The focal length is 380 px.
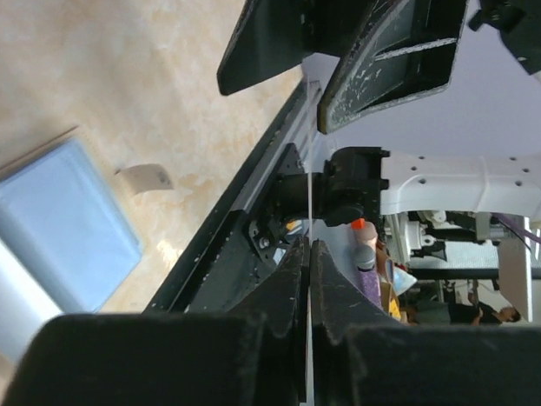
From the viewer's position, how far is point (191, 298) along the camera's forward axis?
0.355m

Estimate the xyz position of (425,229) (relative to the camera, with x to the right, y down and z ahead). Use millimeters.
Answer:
(608, 102, 1419)

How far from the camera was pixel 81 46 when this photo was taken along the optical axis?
26.8cm

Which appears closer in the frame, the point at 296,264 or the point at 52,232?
the point at 296,264

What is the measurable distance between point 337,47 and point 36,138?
0.187 m

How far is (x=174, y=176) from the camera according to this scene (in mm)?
347

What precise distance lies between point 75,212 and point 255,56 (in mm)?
148

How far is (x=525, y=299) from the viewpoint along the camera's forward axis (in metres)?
0.910

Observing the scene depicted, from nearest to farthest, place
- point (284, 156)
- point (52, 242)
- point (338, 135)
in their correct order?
point (52, 242)
point (284, 156)
point (338, 135)

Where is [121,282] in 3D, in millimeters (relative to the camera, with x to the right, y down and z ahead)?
(-102, 55, 271)

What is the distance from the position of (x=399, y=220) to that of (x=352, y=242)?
0.593 meters

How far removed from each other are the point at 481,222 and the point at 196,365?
104.1 cm

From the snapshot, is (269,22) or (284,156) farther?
(284,156)

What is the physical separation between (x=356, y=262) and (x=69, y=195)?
2.312 ft

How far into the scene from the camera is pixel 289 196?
489 millimetres

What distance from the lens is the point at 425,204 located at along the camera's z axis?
42.0 cm

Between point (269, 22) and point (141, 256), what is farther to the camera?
point (141, 256)

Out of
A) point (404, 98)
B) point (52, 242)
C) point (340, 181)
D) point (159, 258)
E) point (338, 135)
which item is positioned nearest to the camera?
point (404, 98)

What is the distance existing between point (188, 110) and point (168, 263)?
0.475 ft

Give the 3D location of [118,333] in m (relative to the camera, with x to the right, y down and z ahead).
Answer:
(-0.013, 0.011, 0.034)

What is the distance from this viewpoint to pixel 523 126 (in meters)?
0.632

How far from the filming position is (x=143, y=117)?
316 mm

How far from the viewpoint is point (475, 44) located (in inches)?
23.01
